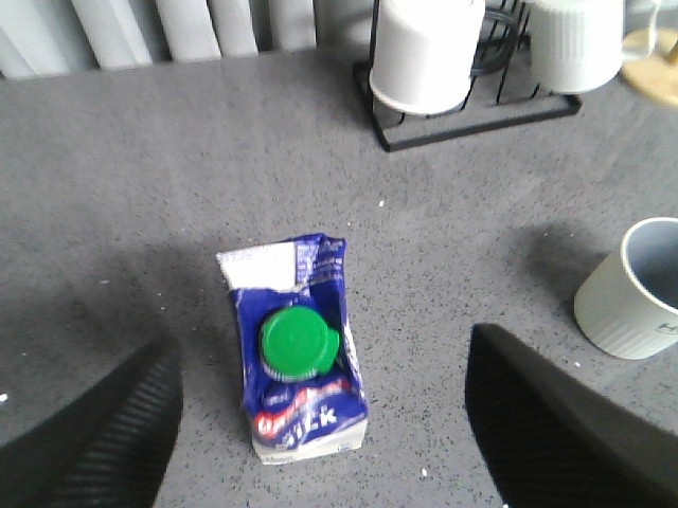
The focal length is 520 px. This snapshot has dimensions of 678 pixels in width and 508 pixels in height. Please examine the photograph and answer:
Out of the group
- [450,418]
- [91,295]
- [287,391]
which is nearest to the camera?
[287,391]

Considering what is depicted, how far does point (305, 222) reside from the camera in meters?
0.498

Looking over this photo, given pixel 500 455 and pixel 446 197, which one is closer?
pixel 500 455

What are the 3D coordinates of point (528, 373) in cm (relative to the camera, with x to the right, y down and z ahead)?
(3.2, 2.4, 9.0)

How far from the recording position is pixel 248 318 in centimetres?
24.4

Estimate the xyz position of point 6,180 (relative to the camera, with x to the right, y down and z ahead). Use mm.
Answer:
(-325, -49, 512)

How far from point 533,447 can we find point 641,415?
405 mm

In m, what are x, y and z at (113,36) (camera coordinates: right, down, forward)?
(-0.244, -0.210, 0.568)

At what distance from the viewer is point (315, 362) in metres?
0.234

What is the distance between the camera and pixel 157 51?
0.610 m

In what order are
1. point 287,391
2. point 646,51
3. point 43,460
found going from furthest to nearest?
point 646,51, point 287,391, point 43,460

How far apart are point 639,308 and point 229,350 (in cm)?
31.3

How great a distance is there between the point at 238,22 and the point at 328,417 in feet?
1.531

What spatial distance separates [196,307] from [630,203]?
0.431m

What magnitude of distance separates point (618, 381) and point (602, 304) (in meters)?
0.071

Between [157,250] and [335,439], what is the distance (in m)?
0.250

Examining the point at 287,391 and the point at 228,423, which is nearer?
the point at 287,391

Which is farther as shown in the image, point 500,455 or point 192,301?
point 192,301

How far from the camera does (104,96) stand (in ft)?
1.883

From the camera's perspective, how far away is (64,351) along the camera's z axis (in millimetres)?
426

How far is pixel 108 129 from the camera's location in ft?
1.804

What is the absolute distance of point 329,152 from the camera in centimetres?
54.6

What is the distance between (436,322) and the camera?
451mm
